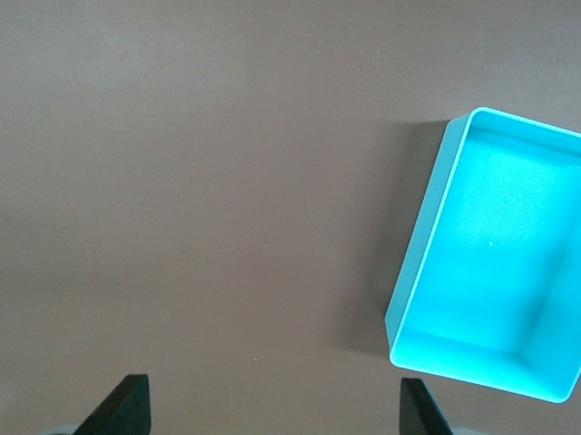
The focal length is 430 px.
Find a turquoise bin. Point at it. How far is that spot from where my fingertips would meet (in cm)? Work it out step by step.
Where the fingertips would meet: pixel (278, 387), depth ≈ 16.4 cm
Turquoise bin: pixel (537, 213), depth ≈ 58.5 cm
Ahead = object depth - fingertip depth = 58.5 - 16.4 = 42.1 cm
Right of the fingertips ≈ 32.7 cm
Down from the fingertips ≈ -8.6 cm
Distance = sqrt(ahead^2 + right^2 + down^2) = sqrt(42.1^2 + 32.7^2 + (-8.6)^2) = 54.0 cm
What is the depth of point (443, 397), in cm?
65.0
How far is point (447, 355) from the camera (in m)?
0.577
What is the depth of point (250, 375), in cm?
64.3
